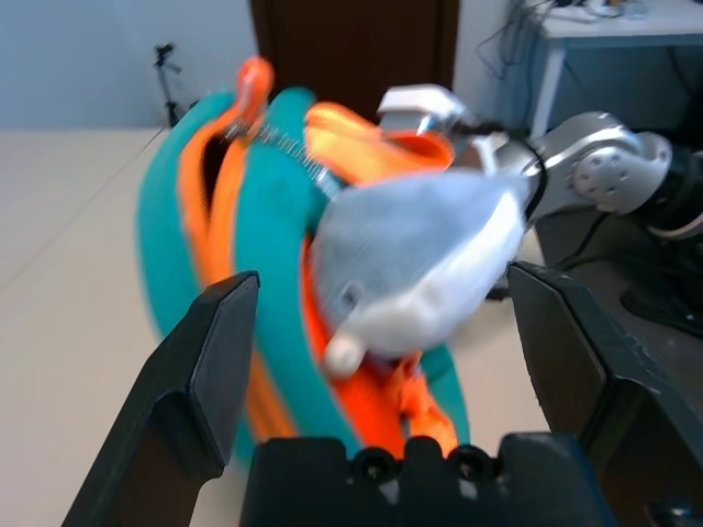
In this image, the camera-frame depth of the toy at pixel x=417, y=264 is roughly 15.4 cm.
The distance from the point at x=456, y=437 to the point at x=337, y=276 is 14.2 cm.
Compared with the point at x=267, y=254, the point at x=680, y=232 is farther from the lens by 14.8 cm.
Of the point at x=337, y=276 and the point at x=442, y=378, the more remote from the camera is the point at x=442, y=378.
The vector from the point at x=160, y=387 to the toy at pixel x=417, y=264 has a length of 9.9 cm.
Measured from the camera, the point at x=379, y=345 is 16.7 cm away.
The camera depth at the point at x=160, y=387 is 7.7 cm.
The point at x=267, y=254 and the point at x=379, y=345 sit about 5.5 cm from each other.
